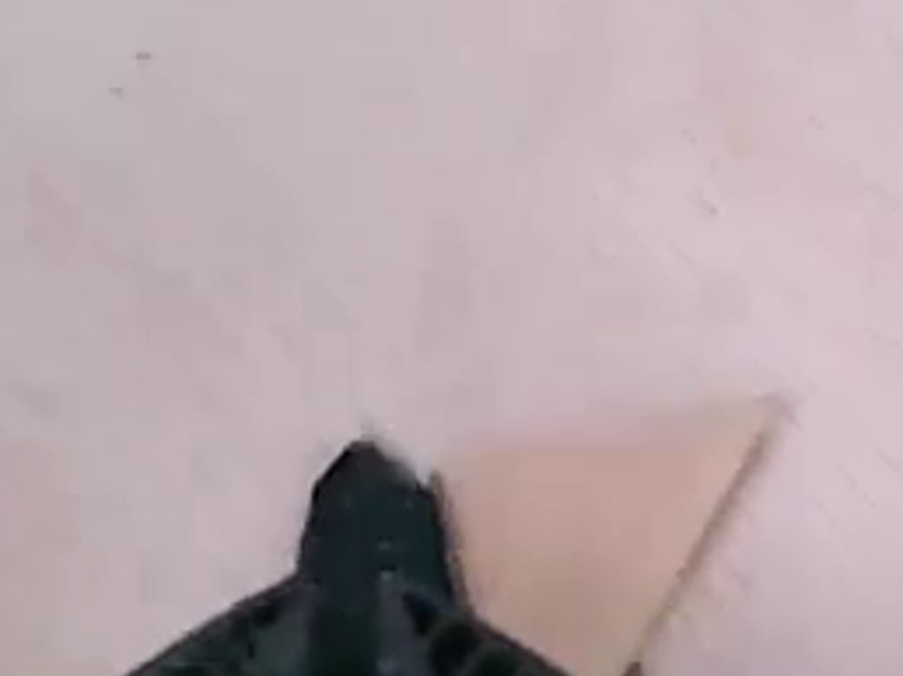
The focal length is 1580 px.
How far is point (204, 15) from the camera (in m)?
0.160
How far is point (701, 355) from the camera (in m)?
0.166
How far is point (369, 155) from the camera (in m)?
0.162
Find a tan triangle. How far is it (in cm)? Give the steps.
Location: (579, 541)
Endpoints: (514, 445), (695, 551)
Span in pixels = sqrt((695 - 514)^2 + (551 - 445)^2) = 210 px
True span ≈ 2.2 cm
Depth = focal length * true span / span in pixels = 1580 * 2.2 / 210 = 16.6 cm
